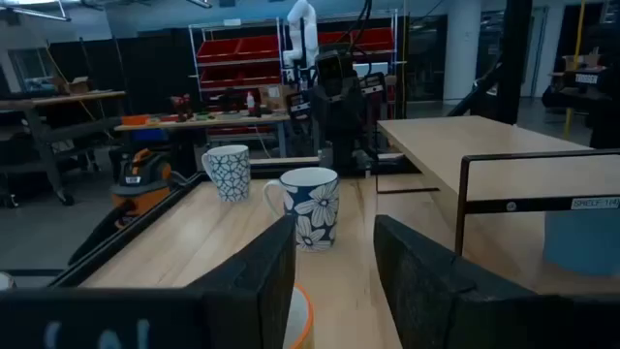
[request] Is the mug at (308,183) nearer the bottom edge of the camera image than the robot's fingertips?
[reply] no
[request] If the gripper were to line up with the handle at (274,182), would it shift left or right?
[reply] left
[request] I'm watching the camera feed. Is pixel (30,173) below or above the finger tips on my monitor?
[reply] above
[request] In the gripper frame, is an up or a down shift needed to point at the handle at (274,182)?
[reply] down
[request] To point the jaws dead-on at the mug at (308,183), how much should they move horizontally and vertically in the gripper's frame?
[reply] 1.7 cm to the left, then 10.0 cm down
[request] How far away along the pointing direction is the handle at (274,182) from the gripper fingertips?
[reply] 33.5 cm
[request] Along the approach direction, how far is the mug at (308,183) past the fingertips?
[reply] 30.8 cm
